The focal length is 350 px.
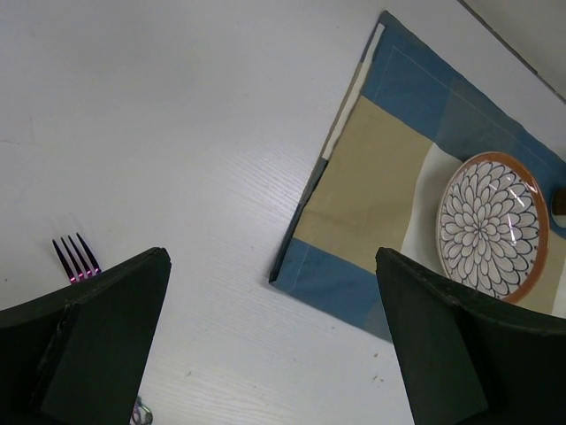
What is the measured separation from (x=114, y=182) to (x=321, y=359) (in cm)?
28.7

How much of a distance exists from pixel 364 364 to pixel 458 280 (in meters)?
0.16

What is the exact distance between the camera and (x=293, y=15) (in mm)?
391

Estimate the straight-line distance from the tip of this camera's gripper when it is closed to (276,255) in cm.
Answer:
22.8

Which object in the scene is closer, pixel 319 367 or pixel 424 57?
pixel 319 367

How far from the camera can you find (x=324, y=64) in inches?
15.83

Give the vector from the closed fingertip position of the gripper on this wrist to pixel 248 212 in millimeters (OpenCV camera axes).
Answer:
(-33, -21, 216)

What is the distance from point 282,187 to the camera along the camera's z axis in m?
0.38

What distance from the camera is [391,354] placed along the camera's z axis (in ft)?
1.40

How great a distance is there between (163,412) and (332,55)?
0.42 metres

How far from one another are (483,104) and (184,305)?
0.48m

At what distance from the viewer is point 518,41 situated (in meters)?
0.52

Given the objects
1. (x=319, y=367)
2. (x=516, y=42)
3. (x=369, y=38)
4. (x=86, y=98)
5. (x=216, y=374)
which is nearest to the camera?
(x=86, y=98)

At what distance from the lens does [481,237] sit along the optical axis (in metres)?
0.47

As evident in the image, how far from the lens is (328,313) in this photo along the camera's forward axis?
395 mm

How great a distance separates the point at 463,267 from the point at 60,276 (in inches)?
18.31

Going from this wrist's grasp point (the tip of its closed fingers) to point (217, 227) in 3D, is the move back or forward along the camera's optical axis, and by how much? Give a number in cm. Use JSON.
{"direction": "forward", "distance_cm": 20.4}

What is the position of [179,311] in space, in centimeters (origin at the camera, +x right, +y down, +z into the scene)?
(-10.4, 9.2, 34.0)

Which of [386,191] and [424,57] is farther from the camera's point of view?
[424,57]

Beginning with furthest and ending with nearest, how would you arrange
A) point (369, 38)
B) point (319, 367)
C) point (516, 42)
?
point (516, 42), point (369, 38), point (319, 367)

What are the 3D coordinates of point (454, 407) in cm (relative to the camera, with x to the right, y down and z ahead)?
(4.1, 4.7, 8.4)

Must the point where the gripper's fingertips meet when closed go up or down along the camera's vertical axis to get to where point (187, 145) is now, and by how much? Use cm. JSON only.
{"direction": "up", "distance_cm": 8.8}

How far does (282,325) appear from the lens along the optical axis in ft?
1.24

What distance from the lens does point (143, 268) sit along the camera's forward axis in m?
0.12

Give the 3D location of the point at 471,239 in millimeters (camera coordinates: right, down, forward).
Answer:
(253, 30, 466)

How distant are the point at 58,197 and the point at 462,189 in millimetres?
466
